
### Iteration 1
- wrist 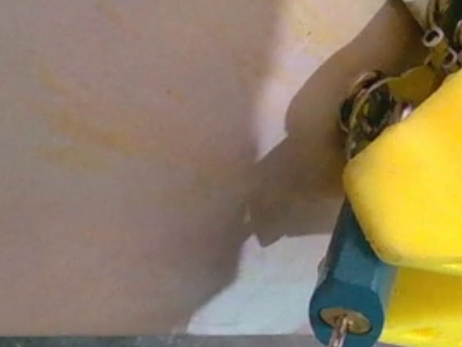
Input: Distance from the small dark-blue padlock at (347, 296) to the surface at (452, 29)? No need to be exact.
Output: 56 mm
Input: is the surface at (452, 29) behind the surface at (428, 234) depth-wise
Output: yes

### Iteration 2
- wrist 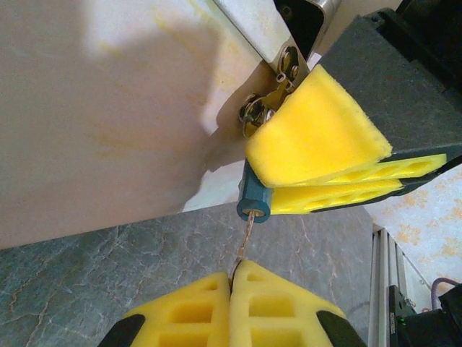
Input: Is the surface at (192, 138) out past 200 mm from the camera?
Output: no
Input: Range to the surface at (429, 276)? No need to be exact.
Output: 666 mm
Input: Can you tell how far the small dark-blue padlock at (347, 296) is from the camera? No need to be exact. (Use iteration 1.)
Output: 99 mm
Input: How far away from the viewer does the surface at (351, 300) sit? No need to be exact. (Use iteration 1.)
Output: 100 mm
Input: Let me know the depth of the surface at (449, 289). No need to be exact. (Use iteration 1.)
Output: 110 mm
